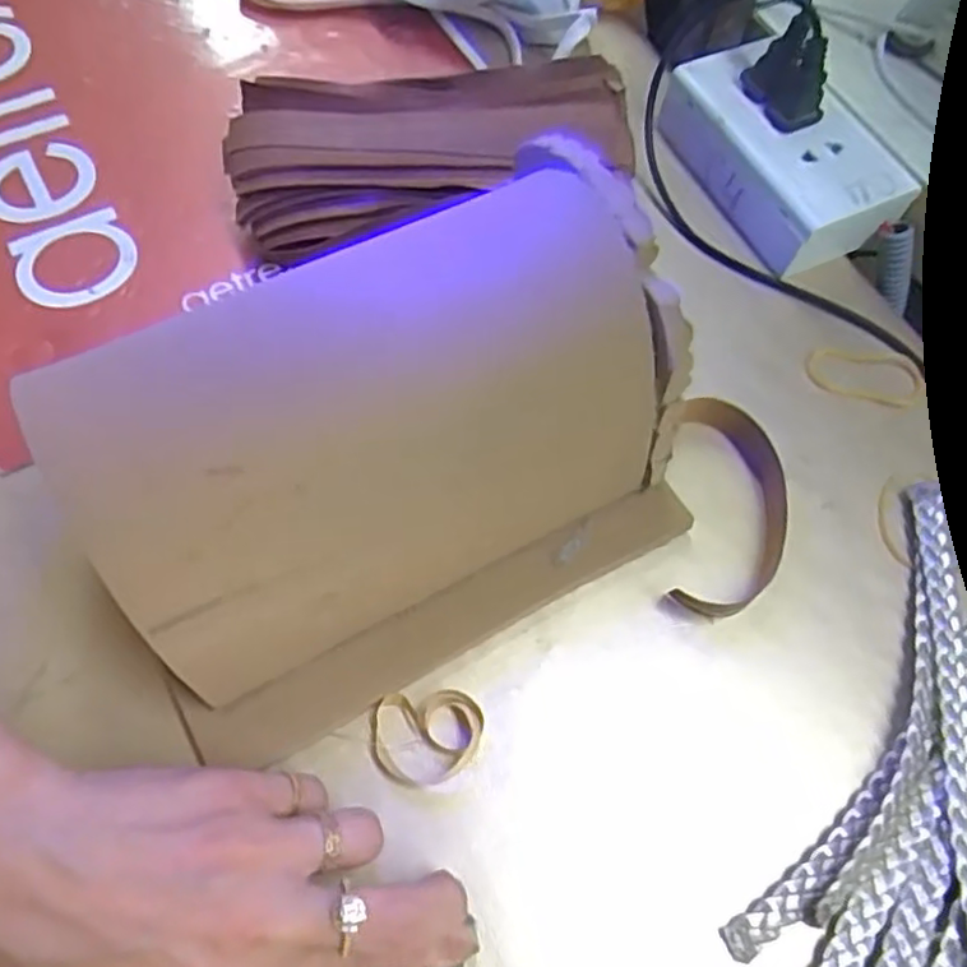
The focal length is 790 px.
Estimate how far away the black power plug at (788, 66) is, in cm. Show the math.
Opposite edges: (803, 0), (802, 128)
True size ≈ 6.2 cm
Apparent size = sqrt((803 - 802)^2 + (128 - 0)^2) = 128 px
Distance from the camera = focal length * true size / apparent size = 790 * 6.2 / 128 = 38.3 cm
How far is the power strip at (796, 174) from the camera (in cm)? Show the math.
Opposite edges: (699, 58), (859, 248)
True size ≈ 12.8 cm
Apparent size = sqrt((859 - 699)^2 + (248 - 58)^2) = 248 px
Distance from the camera = focal length * true size / apparent size = 790 * 12.8 / 248 = 40.8 cm
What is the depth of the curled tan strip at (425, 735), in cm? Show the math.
Opposite edges: (369, 734), (483, 734)
True size ≈ 4.1 cm
Apparent size = 483 - 369 = 114 px
Distance from the camera = focal length * true size / apparent size = 790 * 4.1 / 114 = 28.4 cm
